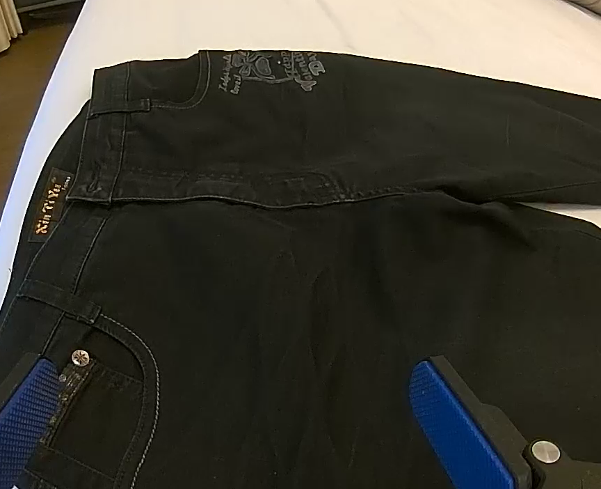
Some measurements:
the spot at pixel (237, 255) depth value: 30.3 cm
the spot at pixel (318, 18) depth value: 55.7 cm
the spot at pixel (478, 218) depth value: 35.6 cm
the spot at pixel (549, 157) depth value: 42.2 cm
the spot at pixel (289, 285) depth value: 29.4 cm
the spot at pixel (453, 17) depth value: 63.6 cm
